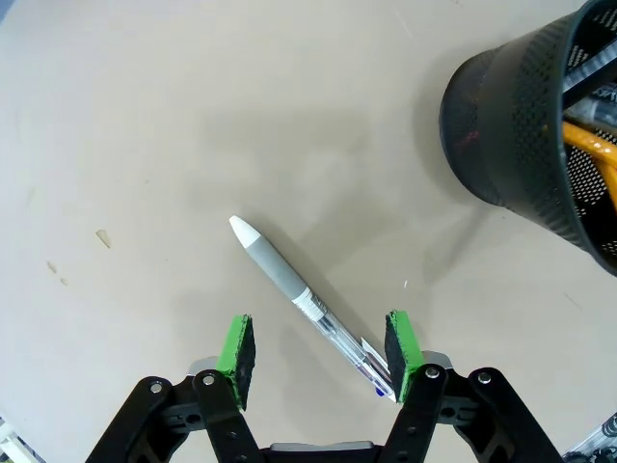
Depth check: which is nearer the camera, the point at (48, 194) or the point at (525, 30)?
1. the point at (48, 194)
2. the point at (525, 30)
2. the point at (525, 30)
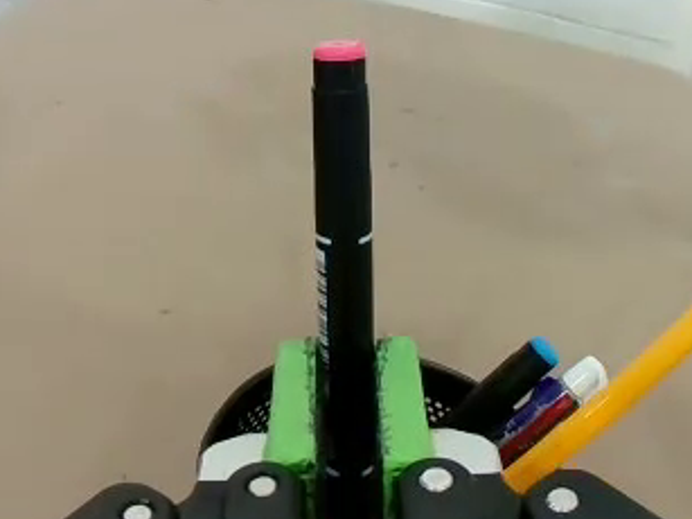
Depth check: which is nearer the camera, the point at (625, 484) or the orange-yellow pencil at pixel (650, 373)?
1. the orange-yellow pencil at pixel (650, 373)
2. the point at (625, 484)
1. the orange-yellow pencil at pixel (650, 373)
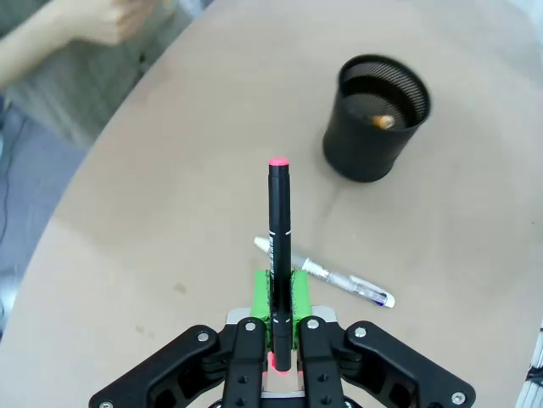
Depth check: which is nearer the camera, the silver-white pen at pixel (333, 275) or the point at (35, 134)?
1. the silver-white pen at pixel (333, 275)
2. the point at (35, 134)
1. the silver-white pen at pixel (333, 275)
